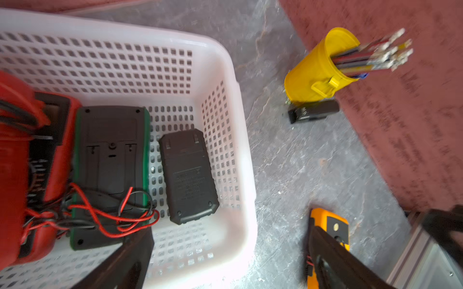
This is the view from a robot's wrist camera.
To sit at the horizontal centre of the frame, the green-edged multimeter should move right.
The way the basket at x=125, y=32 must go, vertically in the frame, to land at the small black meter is down.
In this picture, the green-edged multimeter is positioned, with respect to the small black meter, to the left.
